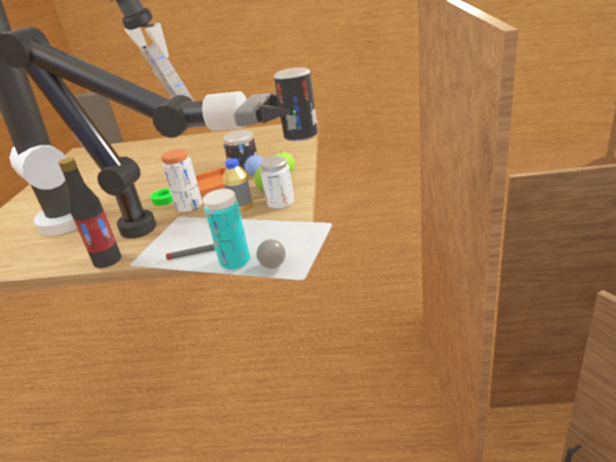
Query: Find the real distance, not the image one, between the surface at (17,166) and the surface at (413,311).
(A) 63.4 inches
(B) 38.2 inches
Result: A
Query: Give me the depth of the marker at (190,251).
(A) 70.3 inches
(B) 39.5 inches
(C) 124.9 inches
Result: B
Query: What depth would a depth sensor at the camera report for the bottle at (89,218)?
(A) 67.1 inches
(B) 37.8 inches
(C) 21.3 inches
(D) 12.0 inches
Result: B
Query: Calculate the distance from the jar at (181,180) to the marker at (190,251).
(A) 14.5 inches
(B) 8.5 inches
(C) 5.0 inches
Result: B
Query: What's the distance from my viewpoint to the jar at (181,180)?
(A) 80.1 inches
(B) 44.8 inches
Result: B
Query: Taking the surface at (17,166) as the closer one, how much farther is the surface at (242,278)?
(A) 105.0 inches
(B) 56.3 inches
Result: B
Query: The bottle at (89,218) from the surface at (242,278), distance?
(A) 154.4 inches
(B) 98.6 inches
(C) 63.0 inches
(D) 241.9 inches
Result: C
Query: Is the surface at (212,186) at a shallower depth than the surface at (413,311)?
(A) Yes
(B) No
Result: A
